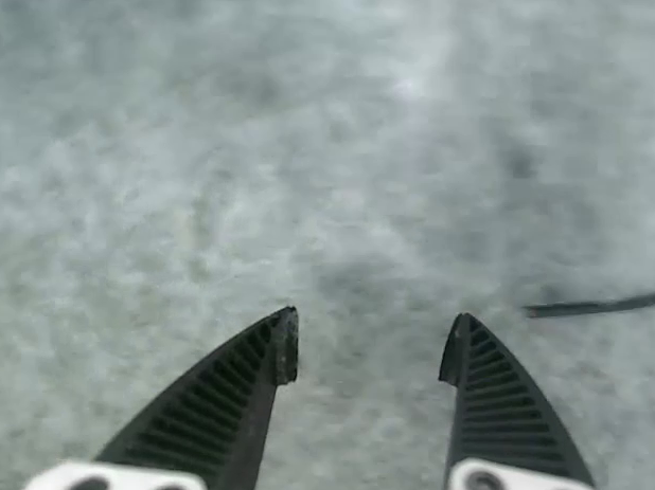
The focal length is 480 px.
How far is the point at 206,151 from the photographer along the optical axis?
5.30 inches

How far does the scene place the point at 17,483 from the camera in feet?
0.482

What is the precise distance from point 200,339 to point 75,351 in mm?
35

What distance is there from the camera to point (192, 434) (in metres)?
0.083

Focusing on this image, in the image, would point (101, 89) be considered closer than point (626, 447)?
Yes

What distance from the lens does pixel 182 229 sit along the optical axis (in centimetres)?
13.8

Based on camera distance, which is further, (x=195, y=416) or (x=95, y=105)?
(x=95, y=105)

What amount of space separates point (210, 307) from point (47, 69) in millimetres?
77

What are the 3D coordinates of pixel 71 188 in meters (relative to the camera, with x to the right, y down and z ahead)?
(-0.070, -0.015, 0.132)

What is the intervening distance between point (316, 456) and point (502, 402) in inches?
3.24

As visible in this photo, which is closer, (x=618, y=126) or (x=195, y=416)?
(x=195, y=416)

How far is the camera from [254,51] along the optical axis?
0.428ft

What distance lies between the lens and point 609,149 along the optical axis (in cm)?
15.0

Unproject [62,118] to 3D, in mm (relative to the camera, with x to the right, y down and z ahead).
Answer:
(-70, -34, 128)

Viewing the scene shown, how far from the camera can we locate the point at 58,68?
126mm

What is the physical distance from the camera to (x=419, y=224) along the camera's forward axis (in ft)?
0.483

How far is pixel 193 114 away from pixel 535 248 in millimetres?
113

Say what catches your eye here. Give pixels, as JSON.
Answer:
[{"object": "black cord", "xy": [602, 306]}]
